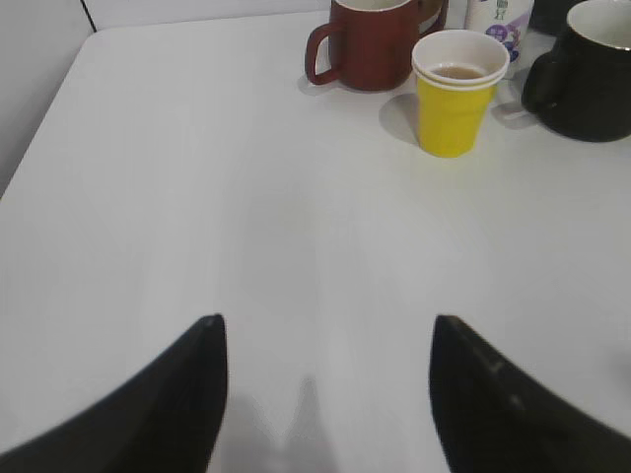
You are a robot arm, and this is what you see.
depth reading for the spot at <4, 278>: 355 mm
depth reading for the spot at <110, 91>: 508 mm
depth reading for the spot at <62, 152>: 446 mm
